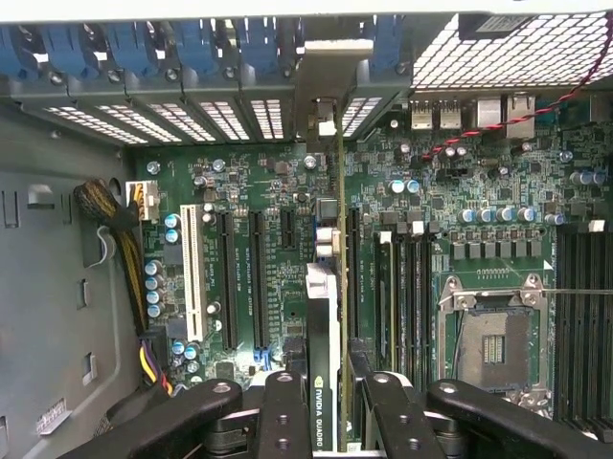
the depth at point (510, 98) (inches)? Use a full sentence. Point (510, 98) lies at roughly 8.5 inches from the camera.
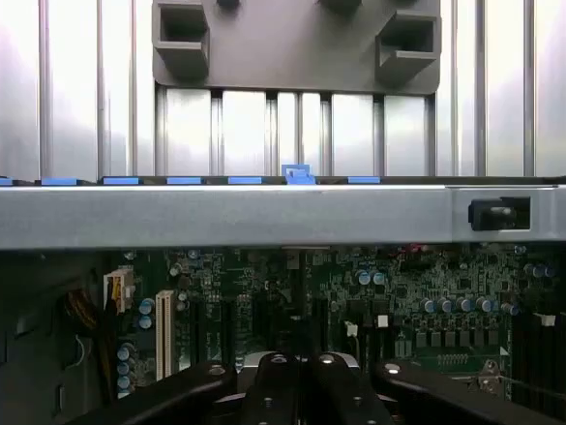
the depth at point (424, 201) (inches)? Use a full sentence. Point (424, 201) lies at roughly 4.4 inches from the camera.
